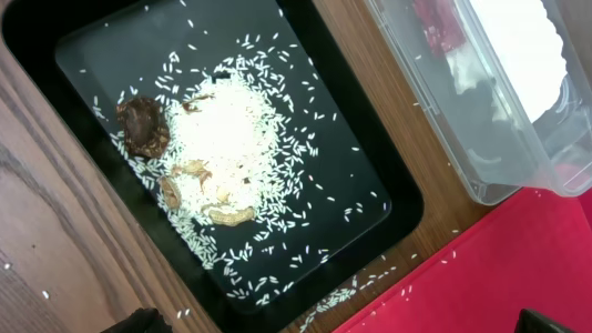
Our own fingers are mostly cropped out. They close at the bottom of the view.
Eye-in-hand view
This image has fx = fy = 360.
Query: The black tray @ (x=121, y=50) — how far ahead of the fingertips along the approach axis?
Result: 21.5 cm
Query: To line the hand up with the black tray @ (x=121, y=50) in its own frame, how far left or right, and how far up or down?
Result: 16.3 cm left and 5.6 cm up
